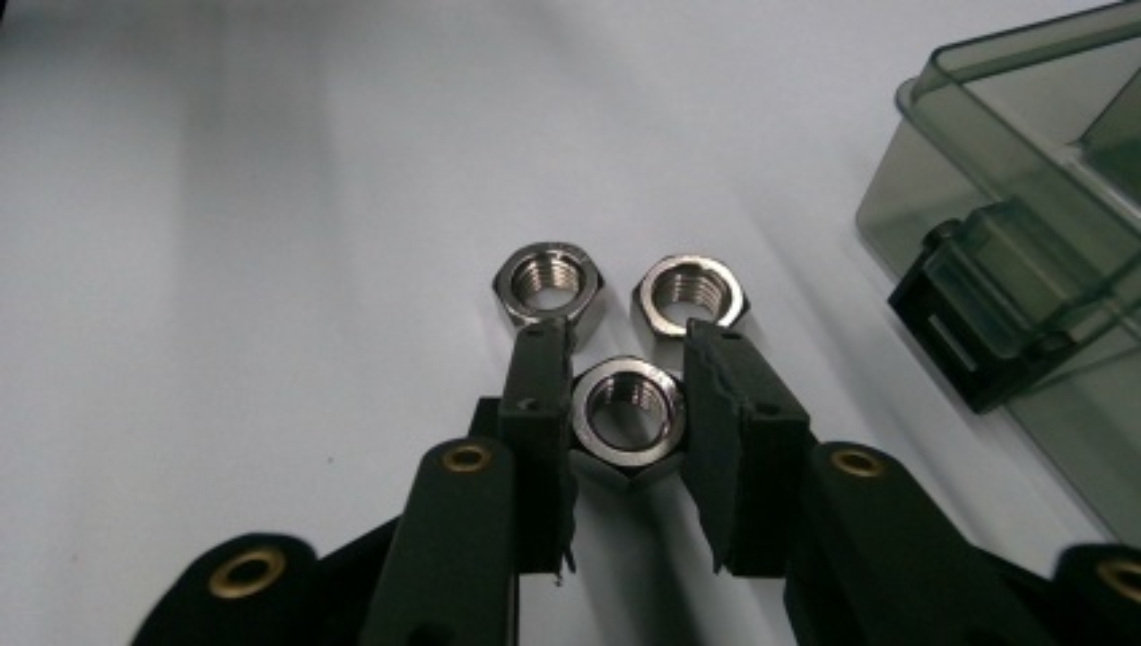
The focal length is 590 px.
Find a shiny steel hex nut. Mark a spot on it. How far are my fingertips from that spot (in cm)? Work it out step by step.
Where the fingertips would meet: at (615, 367), depth ≈ 11.2 cm
Shiny steel hex nut: at (622, 380), depth ≈ 9.6 cm
Forward = object depth − fingertip depth = 9.6 − 11.2 = -1.6 cm
Right of the fingertips ≈ 0.0 cm
Down from the fingertips ≈ 0.1 cm
Distance = √(forward² + right² + down²) = √((-1.6)² + 0.0² + 0.1²) = 1.6 cm
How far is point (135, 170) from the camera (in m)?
0.165
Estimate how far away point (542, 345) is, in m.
0.084
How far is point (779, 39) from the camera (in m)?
0.176
